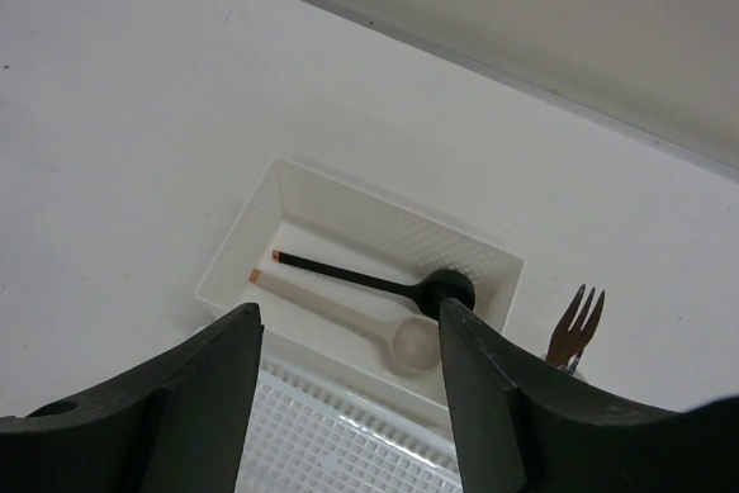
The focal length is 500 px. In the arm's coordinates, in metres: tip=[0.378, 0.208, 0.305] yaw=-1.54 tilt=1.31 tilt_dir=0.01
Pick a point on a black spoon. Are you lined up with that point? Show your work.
Black spoon: at (445, 284)
Spot straight below the gripper: (339, 415)
Gap right in the image ≈ 0.084 m
Gap up in the image ≈ 0.097 m
Image right, in the arm's axes = (cos(yaw), sin(yaw)) = (cos(-1.54), sin(-1.54)) = (0.031, -1.000)
Image up, in the arm's axes = (-sin(yaw), cos(yaw)) = (1.000, 0.031)
Move = gap right × image right + gap up × image up = 0.084 × (0.031, -1.000) + 0.097 × (1.000, 0.031) = (0.100, -0.081) m
Target = tip + move = (0.378, 0.208) + (0.100, -0.081) = (0.478, 0.127) m
Length of the move = √(0.100² + (-0.081)²) = 0.129 m
Lined up (within 0.02 m)? 0.129 ≥ 0.02, so no
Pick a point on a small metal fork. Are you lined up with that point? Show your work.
Small metal fork: at (572, 335)
Spot straight below the gripper: (339, 415)
Gap right in the image ≈ 0.151 m
Gap up in the image ≈ 0.038 m
Image right, in the arm's axes = (cos(yaw), sin(yaw)) = (cos(-1.54), sin(-1.54)) = (0.031, -1.000)
Image up, in the arm's axes = (-sin(yaw), cos(yaw)) = (1.000, 0.031)
Move = gap right × image right + gap up × image up = 0.151 × (0.031, -1.000) + 0.038 × (1.000, 0.031) = (0.043, -0.150) m
Target = tip + move = (0.378, 0.208) + (0.043, -0.150) = (0.421, 0.058) m
Length of the move = √(0.043² + (-0.150)²) = 0.156 m
Lined up (within 0.02 m)? 0.156 ≥ 0.02, so no
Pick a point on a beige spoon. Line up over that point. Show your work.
Beige spoon: at (408, 339)
Spot straight below the gripper: (339, 415)
Gap right in the image ≈ 0.058 m
Gap up in the image ≈ 0.061 m
Image right, in the arm's axes = (cos(yaw), sin(yaw)) = (cos(-1.54), sin(-1.54)) = (0.031, -1.000)
Image up, in the arm's axes = (-sin(yaw), cos(yaw)) = (1.000, 0.031)
Move = gap right × image right + gap up × image up = 0.058 × (0.031, -1.000) + 0.061 × (1.000, 0.031) = (0.063, -0.056) m
Target = tip + move = (0.378, 0.208) + (0.063, -0.056) = (0.441, 0.152) m
Length of the move = √(0.063² + (-0.056)²) = 0.084 m
Lined up already (within 0.02 m)? 0.084 ≥ 0.02, so no
